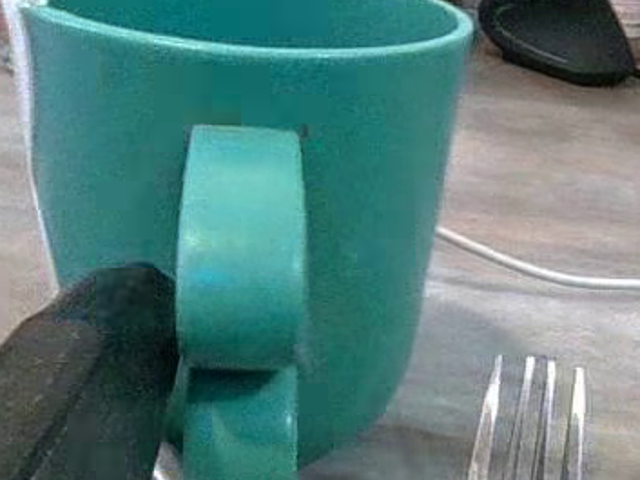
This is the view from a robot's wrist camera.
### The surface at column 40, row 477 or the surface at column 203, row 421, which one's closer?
surface at column 40, row 477

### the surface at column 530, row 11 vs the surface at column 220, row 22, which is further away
surface at column 530, row 11

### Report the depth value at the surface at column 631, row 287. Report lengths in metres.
0.235

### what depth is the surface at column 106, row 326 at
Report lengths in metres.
0.080

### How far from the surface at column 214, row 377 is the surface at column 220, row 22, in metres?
0.102

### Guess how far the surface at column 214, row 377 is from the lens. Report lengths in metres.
0.092

